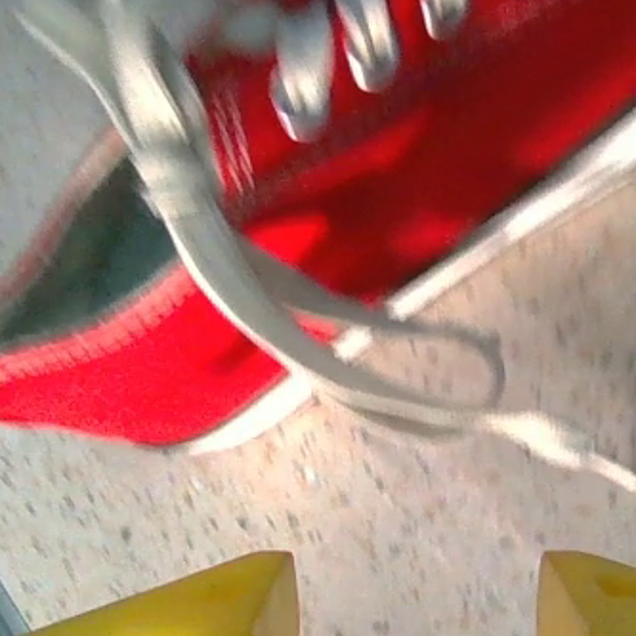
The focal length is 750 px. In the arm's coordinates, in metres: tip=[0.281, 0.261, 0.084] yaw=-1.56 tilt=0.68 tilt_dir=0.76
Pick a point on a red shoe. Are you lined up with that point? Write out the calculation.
Red shoe: pixel (455, 84)
Going straight down, the gripper lands at: (584, 479)
Error right in the image ≈ -0.008 m
Error up in the image ≈ 0.072 m
Image right, in the arm's axes = (cos(yaw), sin(yaw)) = (cos(-1.56), sin(-1.56)) = (0.011, -1.000)
Image up, in the arm's axes = (-sin(yaw), cos(yaw)) = (1.000, 0.011)
Move = error right * image right + error up * image up = -0.008 * (0.011, -1.000) + 0.072 * (1.000, 0.011) = (0.072, 0.009) m
Target = tip + move = (0.281, 0.261) + (0.072, 0.009) = (0.353, 0.270) m
Distance to move = sqrt(0.072^2 + 0.009^2) = 0.073 m
Lined up (within 0.02 m)? 0.073 >= 0.02, so no
